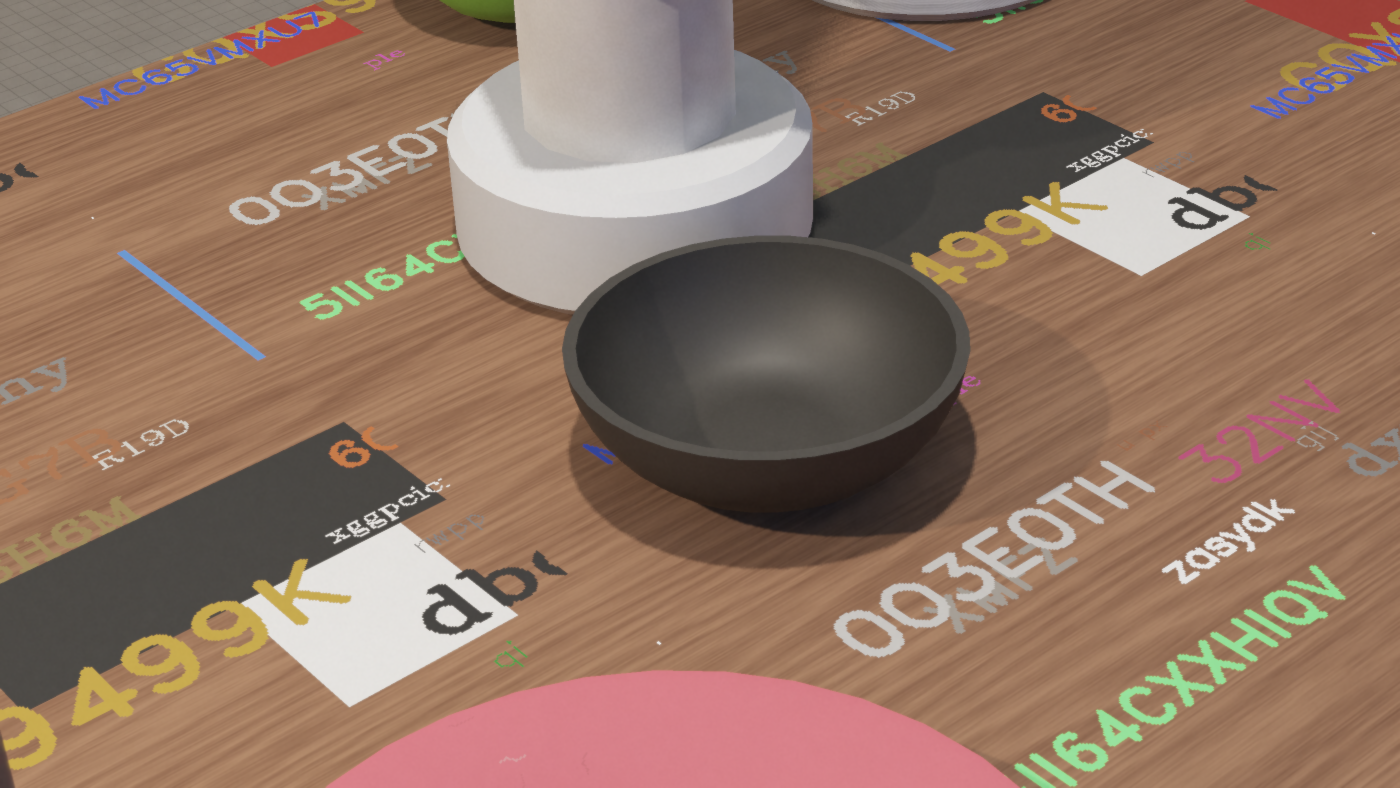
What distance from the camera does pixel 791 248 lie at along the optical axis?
568mm

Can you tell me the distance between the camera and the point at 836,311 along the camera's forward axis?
1.865ft

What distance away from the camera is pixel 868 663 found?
19.33 inches

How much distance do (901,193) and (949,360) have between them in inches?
4.60

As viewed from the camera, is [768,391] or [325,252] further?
[325,252]

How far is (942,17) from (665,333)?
20.3 cm

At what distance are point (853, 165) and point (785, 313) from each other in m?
0.10

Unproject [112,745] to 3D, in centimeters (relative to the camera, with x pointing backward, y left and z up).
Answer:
(-47.8, 11.4, -6.8)

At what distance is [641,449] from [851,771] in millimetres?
92

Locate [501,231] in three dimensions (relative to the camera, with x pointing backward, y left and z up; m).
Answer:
(-0.594, 0.048, 0.039)

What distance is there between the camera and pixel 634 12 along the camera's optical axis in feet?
1.87

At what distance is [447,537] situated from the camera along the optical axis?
1.737 ft

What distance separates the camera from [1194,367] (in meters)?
0.57

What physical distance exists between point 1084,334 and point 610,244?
0.378ft

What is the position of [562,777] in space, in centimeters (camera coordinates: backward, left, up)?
(-45.1, 2.5, -7.0)

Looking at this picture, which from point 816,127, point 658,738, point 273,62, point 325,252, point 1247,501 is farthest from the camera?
point 273,62

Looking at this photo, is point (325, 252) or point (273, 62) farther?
point (273, 62)

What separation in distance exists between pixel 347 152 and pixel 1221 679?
301mm

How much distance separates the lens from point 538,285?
0.60 m

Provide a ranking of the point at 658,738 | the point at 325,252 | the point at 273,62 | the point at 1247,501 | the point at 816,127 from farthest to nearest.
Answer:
the point at 273,62
the point at 816,127
the point at 325,252
the point at 1247,501
the point at 658,738

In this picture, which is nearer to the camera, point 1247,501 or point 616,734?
point 616,734

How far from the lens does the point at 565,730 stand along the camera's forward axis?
457mm

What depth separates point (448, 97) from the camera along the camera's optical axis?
698 mm
